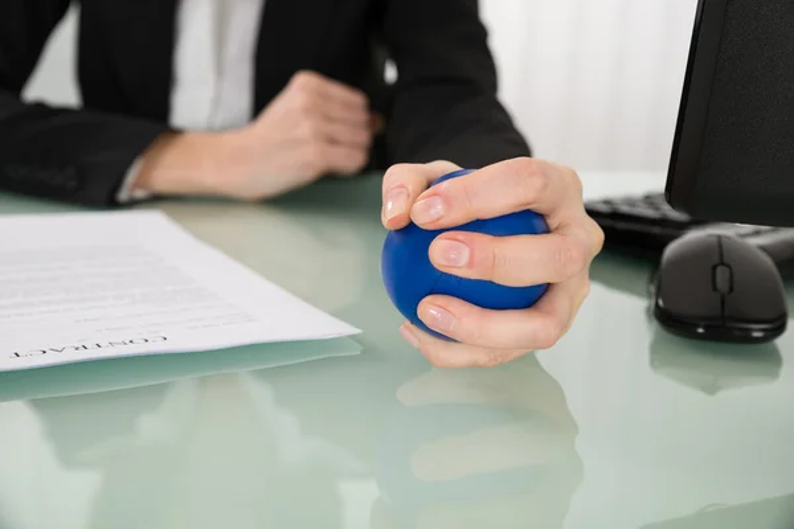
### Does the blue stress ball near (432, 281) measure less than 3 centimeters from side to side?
No

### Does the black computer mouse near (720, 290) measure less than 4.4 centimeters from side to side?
No

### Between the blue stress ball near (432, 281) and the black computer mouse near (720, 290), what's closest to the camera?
The blue stress ball

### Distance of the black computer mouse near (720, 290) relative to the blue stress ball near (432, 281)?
About 15 centimeters

